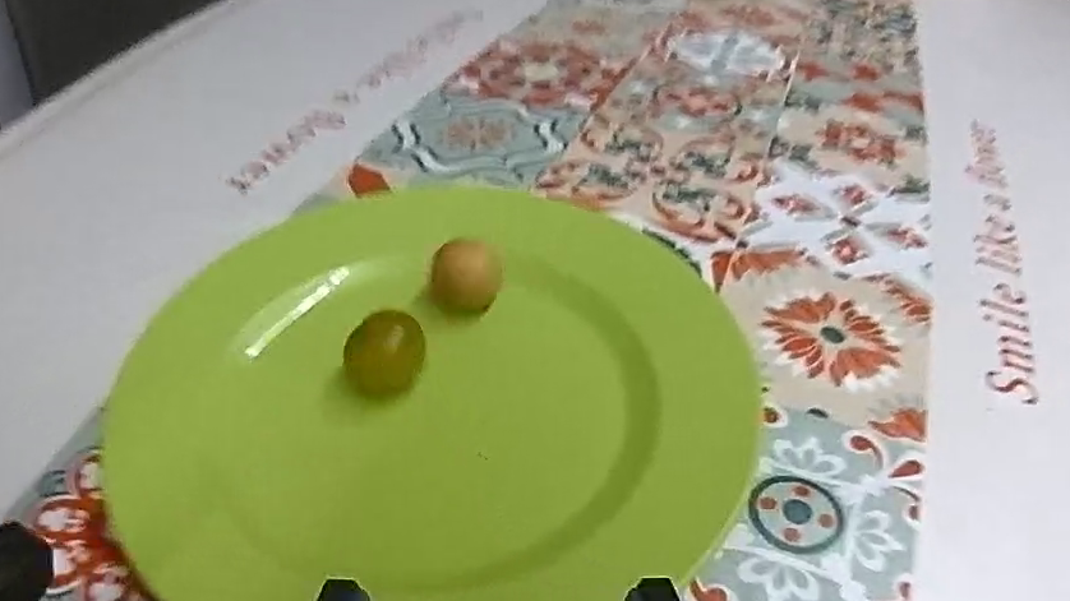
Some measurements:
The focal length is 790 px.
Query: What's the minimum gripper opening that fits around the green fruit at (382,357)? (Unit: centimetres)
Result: 2.8 cm
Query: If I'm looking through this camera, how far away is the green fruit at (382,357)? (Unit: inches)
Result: 10.4 in
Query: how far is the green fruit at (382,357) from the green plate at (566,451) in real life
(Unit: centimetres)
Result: 6.9 cm
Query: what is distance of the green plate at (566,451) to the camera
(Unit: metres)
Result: 0.253 m
